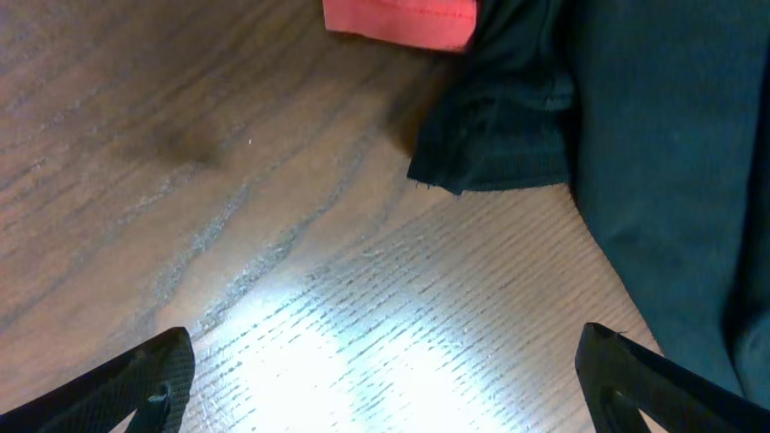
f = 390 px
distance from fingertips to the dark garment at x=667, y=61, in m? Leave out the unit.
0.149
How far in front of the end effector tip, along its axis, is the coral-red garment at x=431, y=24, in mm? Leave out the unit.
84
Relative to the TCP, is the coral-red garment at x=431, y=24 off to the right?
yes
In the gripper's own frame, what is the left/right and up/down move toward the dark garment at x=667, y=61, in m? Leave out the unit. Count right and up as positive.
[0.106, 0.063]
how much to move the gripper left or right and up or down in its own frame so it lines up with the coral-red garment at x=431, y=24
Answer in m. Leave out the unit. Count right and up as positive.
[0.018, 0.075]
